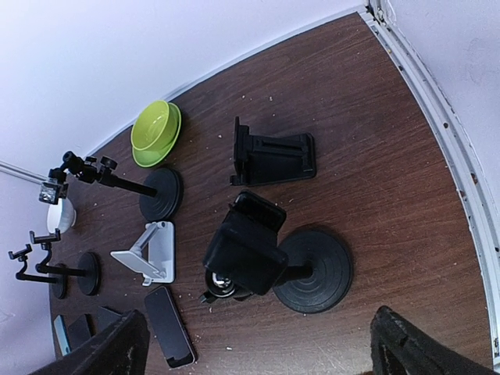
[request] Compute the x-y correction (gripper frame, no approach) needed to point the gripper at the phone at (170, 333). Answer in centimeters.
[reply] 14.7 cm to the left / 30.9 cm down
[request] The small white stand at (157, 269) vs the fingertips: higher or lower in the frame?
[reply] higher
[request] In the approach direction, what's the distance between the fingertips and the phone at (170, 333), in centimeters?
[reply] approximately 19.8 cm
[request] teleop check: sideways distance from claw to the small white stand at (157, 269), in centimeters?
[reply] 16.0 cm to the left
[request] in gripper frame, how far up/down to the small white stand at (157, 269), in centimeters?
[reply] 19.9 cm down
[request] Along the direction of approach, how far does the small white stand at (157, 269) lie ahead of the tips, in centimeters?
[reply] approximately 24.8 cm
